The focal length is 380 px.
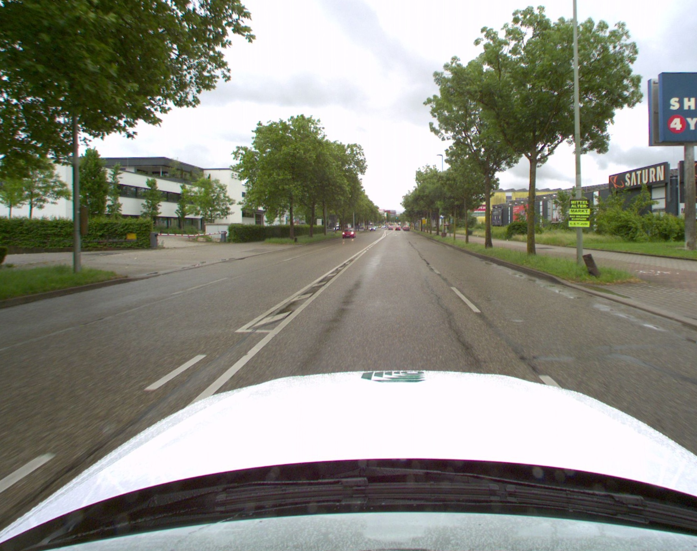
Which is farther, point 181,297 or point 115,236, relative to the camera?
point 115,236

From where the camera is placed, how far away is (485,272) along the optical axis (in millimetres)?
12702

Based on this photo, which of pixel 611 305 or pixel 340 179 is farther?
pixel 340 179

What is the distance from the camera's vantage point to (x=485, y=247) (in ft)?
70.5

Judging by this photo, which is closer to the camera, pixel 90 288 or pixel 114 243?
pixel 90 288

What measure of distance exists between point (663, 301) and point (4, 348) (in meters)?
11.0

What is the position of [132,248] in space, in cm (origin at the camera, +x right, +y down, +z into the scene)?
(-1377, -185, 2622)

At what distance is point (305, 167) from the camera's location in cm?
3603

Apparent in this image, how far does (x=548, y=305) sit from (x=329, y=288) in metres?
5.01

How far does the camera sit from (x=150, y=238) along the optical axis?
26.3m

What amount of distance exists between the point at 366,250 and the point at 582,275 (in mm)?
14919

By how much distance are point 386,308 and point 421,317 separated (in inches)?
30.4

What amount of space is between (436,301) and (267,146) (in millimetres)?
30193

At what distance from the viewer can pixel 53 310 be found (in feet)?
28.8

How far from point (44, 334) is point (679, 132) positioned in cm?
2161

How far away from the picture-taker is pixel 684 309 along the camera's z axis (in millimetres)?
6529

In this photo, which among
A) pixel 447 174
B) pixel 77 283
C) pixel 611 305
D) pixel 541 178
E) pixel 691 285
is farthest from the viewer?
pixel 447 174

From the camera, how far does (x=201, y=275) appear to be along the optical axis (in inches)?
560

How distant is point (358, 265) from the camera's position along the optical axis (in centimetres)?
1508

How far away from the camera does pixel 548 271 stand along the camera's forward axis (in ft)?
38.6

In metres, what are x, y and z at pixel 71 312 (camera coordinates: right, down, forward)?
(-5.45, 0.66, 8.39)

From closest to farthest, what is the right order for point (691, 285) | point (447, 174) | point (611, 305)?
point (611, 305)
point (691, 285)
point (447, 174)

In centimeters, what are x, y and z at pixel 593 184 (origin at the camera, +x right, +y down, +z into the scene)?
(3046, -1098, 4356)
